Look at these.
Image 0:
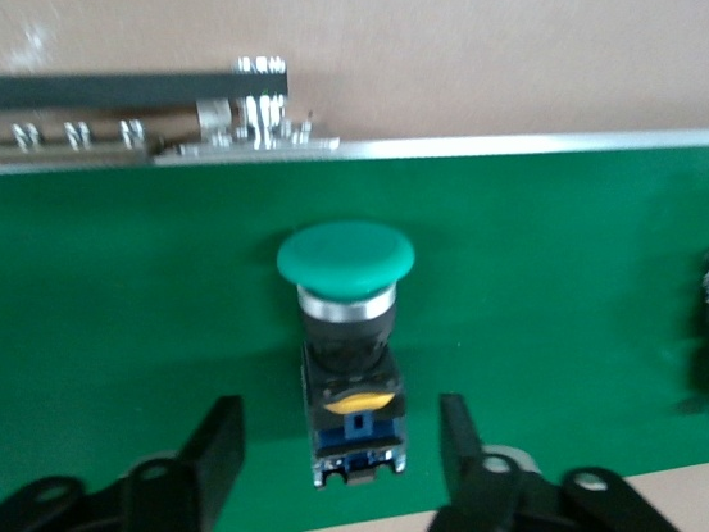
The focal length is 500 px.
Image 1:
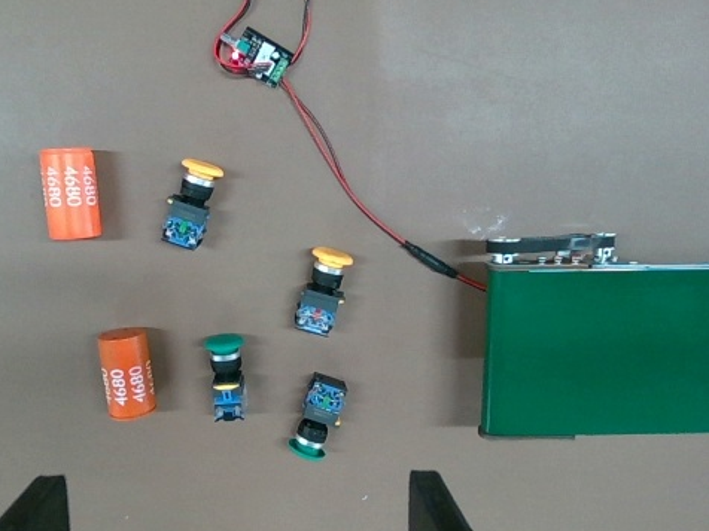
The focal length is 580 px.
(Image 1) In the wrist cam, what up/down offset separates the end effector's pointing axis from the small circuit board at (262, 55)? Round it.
9 in up.
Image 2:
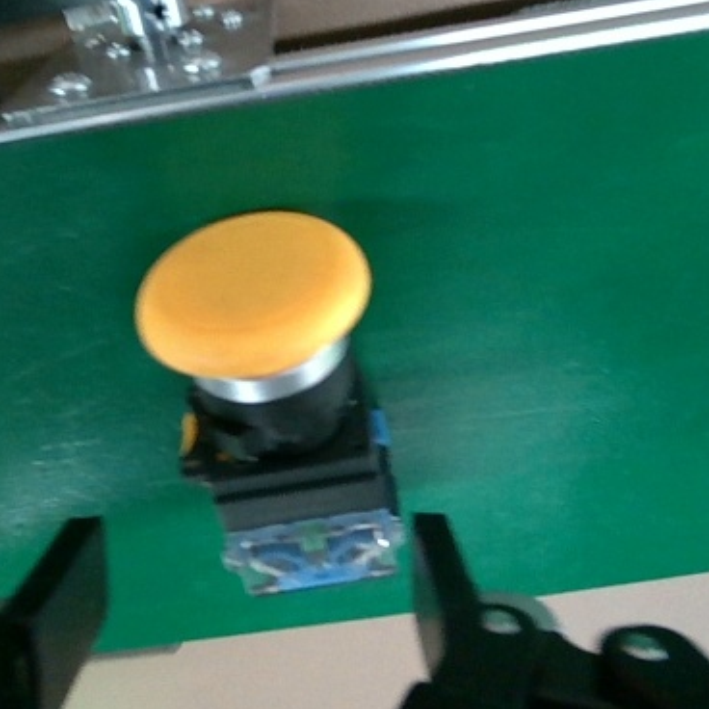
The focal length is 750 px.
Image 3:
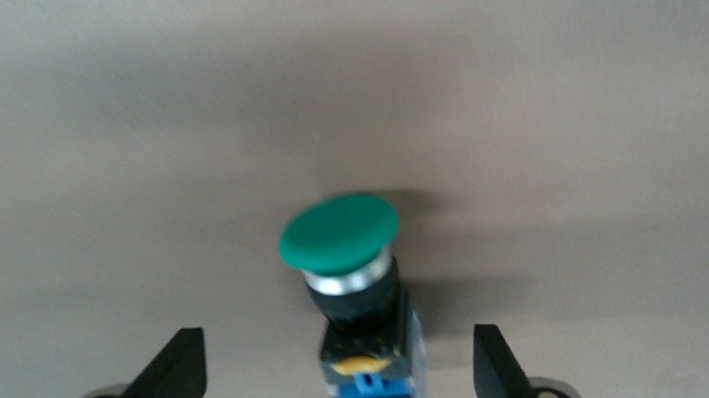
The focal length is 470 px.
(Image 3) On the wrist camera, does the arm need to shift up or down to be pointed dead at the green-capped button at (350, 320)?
Up.
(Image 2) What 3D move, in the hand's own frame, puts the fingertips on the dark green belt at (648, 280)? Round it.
3 in to the right, 2 in up and 0 in back.
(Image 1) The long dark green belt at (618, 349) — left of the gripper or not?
No.
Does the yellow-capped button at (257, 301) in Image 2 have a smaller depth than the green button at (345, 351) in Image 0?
Yes.
